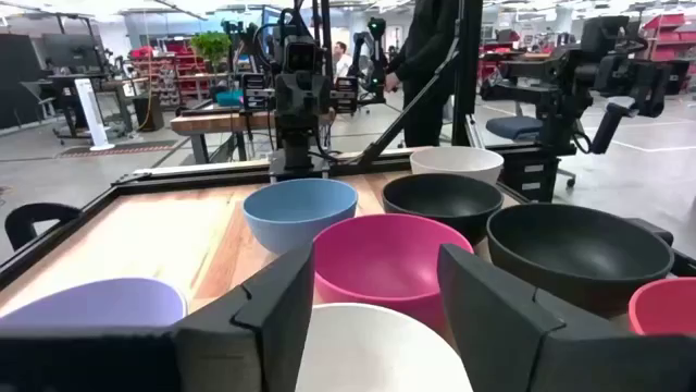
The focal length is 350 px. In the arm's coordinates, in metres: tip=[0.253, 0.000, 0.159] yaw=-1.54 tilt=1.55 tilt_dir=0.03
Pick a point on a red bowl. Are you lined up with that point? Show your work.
Red bowl: at (663, 301)
Going straight down, the gripper lands: below the image
Offset right in the image ≈ 0.225 m
Offset up in the image ≈ 0.128 m
Image right, in the arm's axes = (cos(yaw), sin(yaw)) = (cos(-1.54), sin(-1.54)) = (0.031, -1.000)
Image up, in the arm's axes = (-sin(yaw), cos(yaw)) = (1.000, 0.031)
Move = offset right × image right + offset up × image up = 0.225 × (0.031, -1.000) + 0.128 × (1.000, 0.031) = (0.135, -0.221) m
Target = tip + move = (0.253, 0.000) + (0.135, -0.221) = (0.388, -0.221) m
Distance to move = √(0.135² + (-0.221)²) = 0.259 m
Lined up (within 0.02 m)? 0.259 ≥ 0.02, so no
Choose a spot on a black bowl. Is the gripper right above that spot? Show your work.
Black bowl: at (452, 199)
Going straight down, the gripper lands: below the image
Offset right in the image ≈ 0.131 m
Offset up in the image ≈ 0.387 m
Image right, in the arm's axes = (cos(yaw), sin(yaw)) = (cos(-1.54), sin(-1.54)) = (0.031, -1.000)
Image up, in the arm's axes = (-sin(yaw), cos(yaw)) = (1.000, 0.031)
Move = offset right × image right + offset up × image up = 0.131 × (0.031, -1.000) + 0.387 × (1.000, 0.031) = (0.391, -0.119) m
Target = tip + move = (0.253, 0.000) + (0.391, -0.119) = (0.644, -0.119) m
Distance to move = √(0.391² + (-0.119)²) = 0.409 m
Lined up (within 0.02 m)? 0.409 ≥ 0.02, so no
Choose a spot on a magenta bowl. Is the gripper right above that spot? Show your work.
Magenta bowl: at (375, 250)
Going straight down, the gripper lands: below the image
Offset right in the image ≈ 0.010 m
Offset up in the image ≈ 0.262 m
Image right, in the arm's axes = (cos(yaw), sin(yaw)) = (cos(-1.54), sin(-1.54)) = (0.031, -1.000)
Image up, in the arm's axes = (-sin(yaw), cos(yaw)) = (1.000, 0.031)
Move = offset right × image right + offset up × image up = 0.010 × (0.031, -1.000) + 0.262 × (1.000, 0.031) = (0.262, -0.002) m
Target = tip + move = (0.253, 0.000) + (0.262, -0.002) = (0.515, -0.002) m
Distance to move = √(0.262² + (-0.002)²) = 0.262 m
Lined up (within 0.02 m)? 0.262 ≥ 0.02, so no
